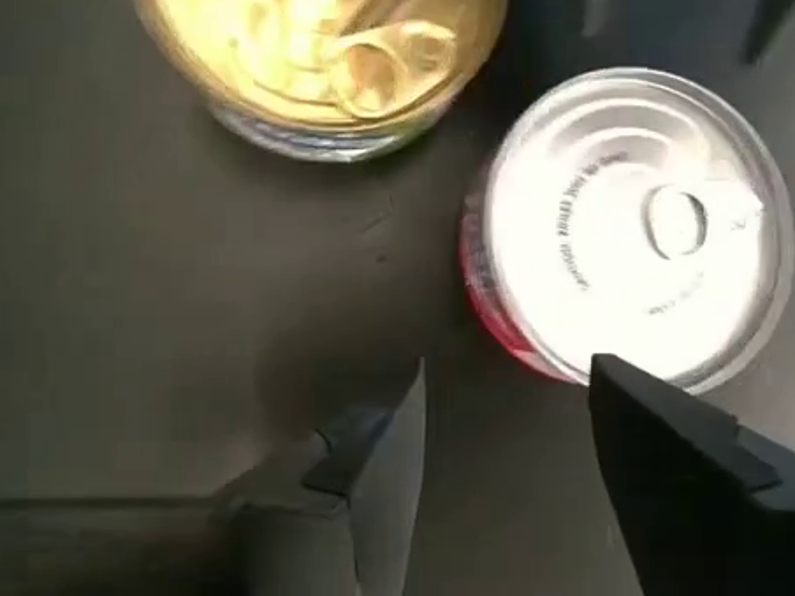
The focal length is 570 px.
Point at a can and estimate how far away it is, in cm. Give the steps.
Location: (331, 51)
Opposite edges: (175, 62), (482, 62)
Span in the image = 482 − 175 = 307 px
True span ≈ 7.0 cm
Depth = focal length × true span / span in the image = 570 × 7.0 / 307 = 13.0 cm
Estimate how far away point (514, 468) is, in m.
0.17
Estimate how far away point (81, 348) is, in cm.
14.3
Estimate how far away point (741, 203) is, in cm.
15.4
